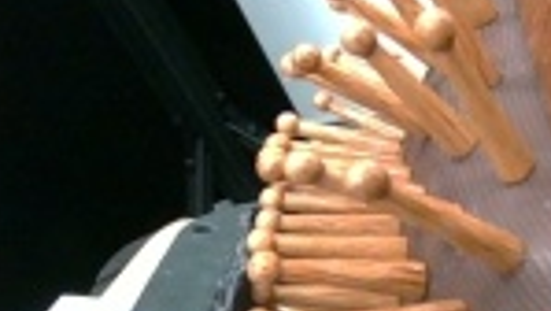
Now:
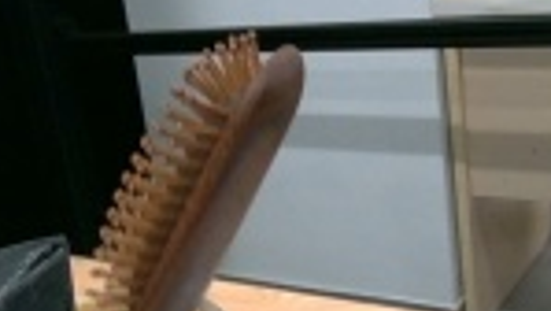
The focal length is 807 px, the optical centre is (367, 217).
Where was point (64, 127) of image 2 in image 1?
[148, 20]
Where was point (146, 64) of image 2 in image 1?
out of view
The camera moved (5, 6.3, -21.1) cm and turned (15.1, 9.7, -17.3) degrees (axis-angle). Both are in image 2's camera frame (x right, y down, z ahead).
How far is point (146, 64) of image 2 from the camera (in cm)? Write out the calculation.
Same point in image 1: out of view, so can't triangulate
Depth by eye ≈ 176.2 cm
